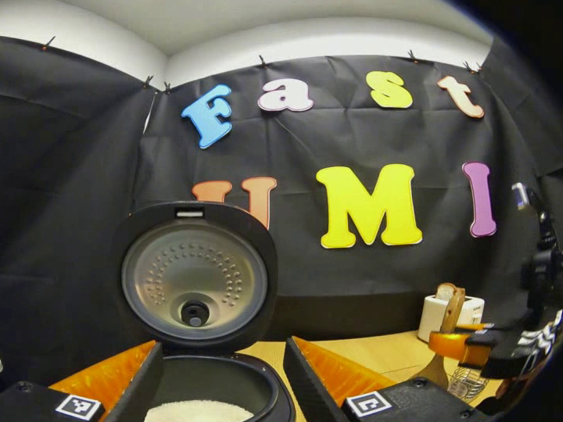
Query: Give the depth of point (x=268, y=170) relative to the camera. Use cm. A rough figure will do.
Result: 88 centimeters
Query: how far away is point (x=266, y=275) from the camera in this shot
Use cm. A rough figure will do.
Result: 30 centimeters
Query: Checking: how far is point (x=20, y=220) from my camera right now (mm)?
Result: 446 millimeters
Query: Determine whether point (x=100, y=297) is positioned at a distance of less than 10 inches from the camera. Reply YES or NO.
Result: NO
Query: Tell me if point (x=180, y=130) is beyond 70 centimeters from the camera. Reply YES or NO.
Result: YES
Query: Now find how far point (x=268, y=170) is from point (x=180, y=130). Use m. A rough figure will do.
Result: 0.49 meters
